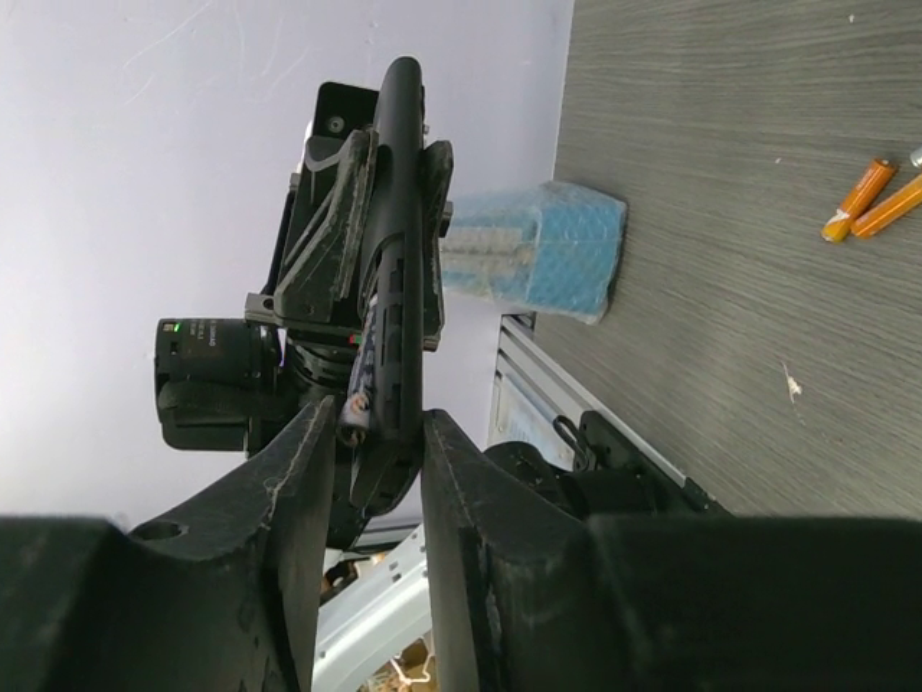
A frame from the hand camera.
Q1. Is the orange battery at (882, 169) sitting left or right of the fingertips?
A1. Right.

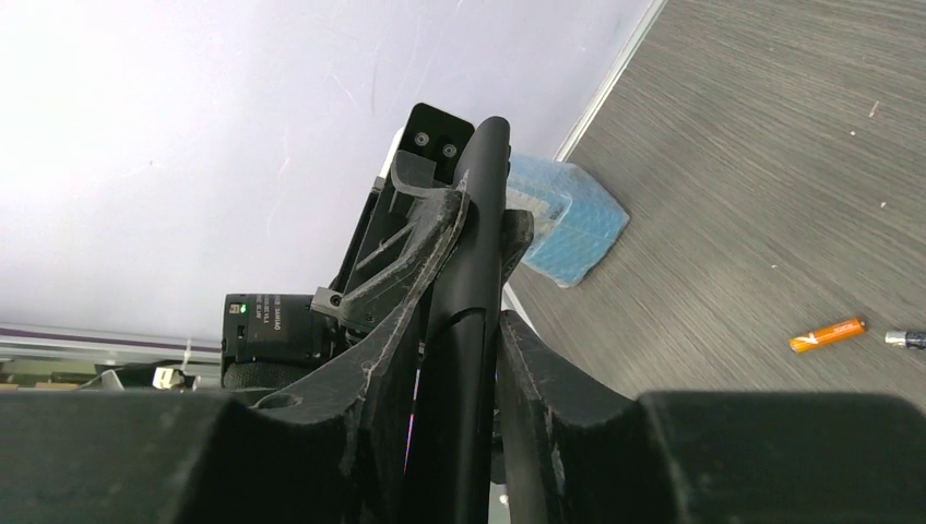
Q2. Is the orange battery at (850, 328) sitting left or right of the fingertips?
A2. Right.

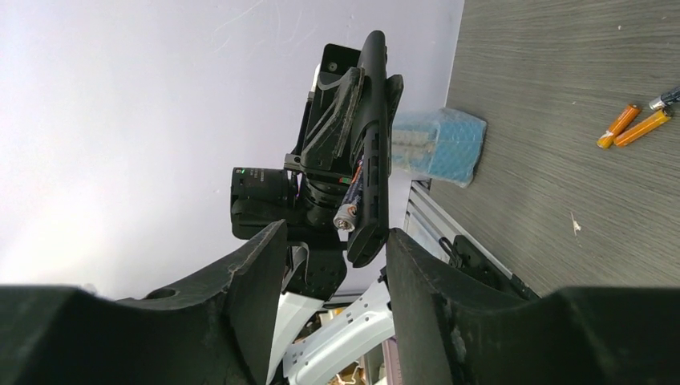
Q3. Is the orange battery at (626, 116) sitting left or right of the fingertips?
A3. Right.

